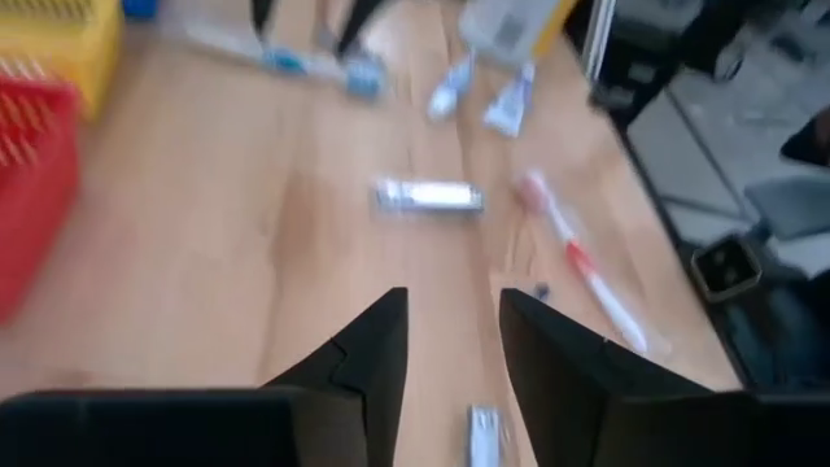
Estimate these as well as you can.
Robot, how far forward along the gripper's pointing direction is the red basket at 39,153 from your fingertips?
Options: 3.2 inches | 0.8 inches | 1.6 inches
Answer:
3.2 inches
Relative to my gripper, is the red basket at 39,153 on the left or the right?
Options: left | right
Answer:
left
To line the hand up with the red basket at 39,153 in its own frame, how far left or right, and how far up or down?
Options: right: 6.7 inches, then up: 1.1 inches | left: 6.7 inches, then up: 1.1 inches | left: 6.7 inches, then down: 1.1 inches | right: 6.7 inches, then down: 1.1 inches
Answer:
left: 6.7 inches, then up: 1.1 inches
